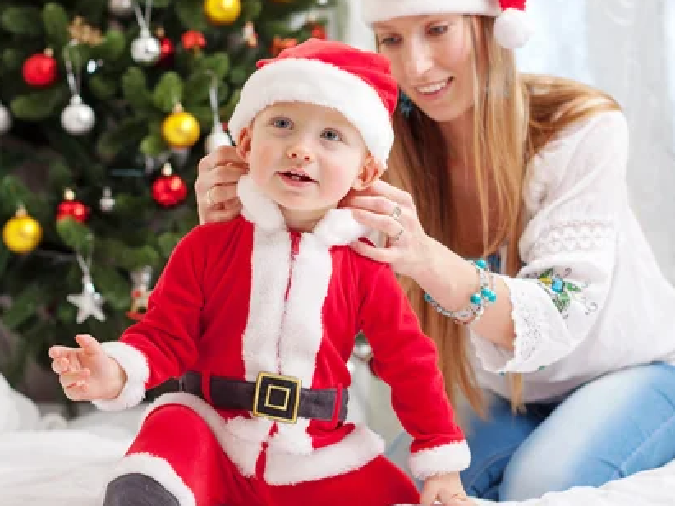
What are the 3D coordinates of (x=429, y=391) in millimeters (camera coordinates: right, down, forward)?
(111, 168, 1122)

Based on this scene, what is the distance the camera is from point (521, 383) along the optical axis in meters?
1.65

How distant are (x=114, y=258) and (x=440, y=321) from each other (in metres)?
0.84

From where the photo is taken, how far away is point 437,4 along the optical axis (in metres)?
1.48

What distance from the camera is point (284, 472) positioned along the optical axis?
110 cm

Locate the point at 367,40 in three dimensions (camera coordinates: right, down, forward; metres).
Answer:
(0.08, -0.60, 2.63)

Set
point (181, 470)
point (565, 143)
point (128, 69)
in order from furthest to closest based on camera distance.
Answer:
1. point (128, 69)
2. point (565, 143)
3. point (181, 470)

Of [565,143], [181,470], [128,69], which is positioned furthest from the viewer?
[128,69]

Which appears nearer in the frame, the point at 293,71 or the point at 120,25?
the point at 293,71

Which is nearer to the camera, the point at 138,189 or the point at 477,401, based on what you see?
the point at 477,401

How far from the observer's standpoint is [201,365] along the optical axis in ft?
3.76

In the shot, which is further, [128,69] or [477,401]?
[128,69]

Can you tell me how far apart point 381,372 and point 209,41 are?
1.45m

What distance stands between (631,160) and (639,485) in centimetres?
125

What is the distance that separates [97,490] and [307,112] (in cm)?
63

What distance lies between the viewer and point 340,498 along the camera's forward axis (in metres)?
1.12

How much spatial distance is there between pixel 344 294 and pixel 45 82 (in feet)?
4.32

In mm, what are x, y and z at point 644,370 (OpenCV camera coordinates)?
(536, 206, 1651)

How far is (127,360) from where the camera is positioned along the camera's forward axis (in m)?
1.03

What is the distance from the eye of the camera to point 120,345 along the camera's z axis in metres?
1.05

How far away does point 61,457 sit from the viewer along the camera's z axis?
156 centimetres

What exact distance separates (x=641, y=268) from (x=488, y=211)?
309mm

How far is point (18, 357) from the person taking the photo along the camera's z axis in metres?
2.25
